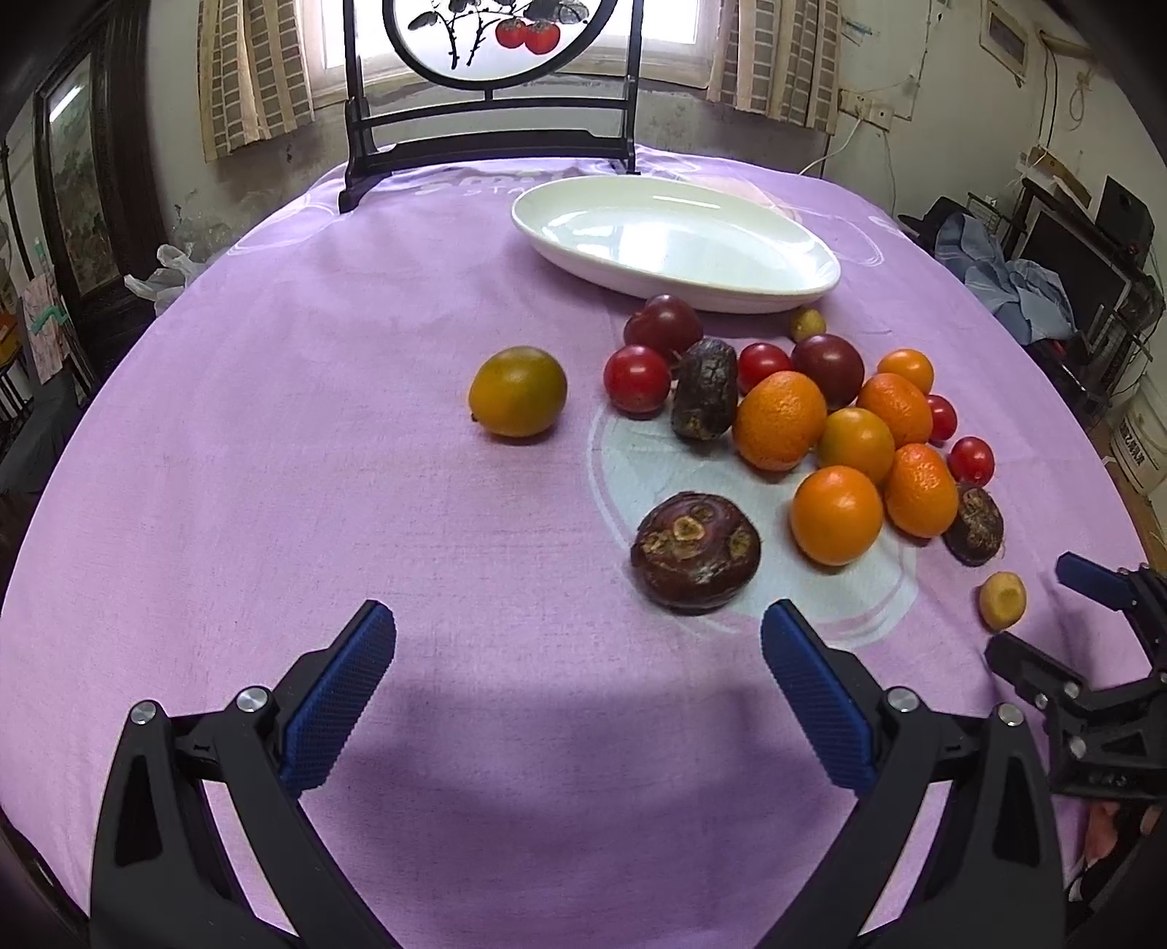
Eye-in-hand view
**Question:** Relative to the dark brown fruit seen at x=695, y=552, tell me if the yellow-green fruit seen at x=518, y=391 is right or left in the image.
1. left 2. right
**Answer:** 1

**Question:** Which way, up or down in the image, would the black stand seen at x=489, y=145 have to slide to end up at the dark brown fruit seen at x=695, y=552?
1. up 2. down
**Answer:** 2

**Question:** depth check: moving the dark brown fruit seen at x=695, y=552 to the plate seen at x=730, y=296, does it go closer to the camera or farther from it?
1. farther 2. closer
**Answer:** 1

